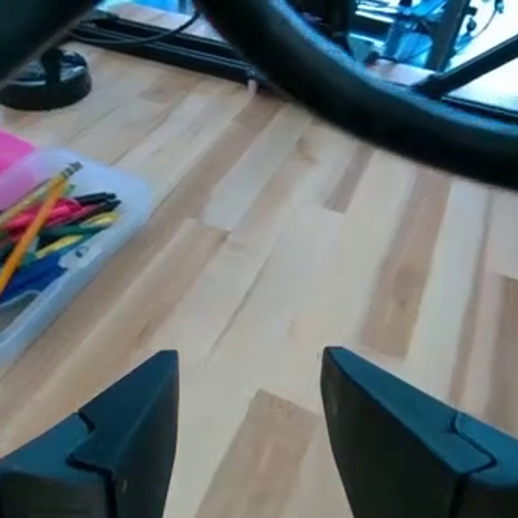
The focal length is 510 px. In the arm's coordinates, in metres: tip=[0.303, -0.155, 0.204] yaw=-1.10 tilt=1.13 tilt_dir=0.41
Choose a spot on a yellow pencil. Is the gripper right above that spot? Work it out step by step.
Yellow pencil: pixel (56, 189)
Where the gripper would land: below the image
Error right in the image ≈ -0.124 m
Error up in the image ≈ 0.308 m
Image right, in the arm's axes = (cos(yaw), sin(yaw)) = (cos(-1.10), sin(-1.10)) = (0.454, -0.891)
Image up, in the arm's axes = (-sin(yaw), cos(yaw)) = (0.891, 0.454)
Move = error right × image right + error up × image up = -0.124 × (0.454, -0.891) + 0.308 × (0.891, 0.454) = (0.218, 0.250) m
Goal = tip + move = (0.303, -0.155) + (0.218, 0.250) = (0.521, 0.095) m
Distance to move = √(0.218² + 0.250²) = 0.332 m
Lined up (within 0.02 m)? 0.332 ≥ 0.02, so no
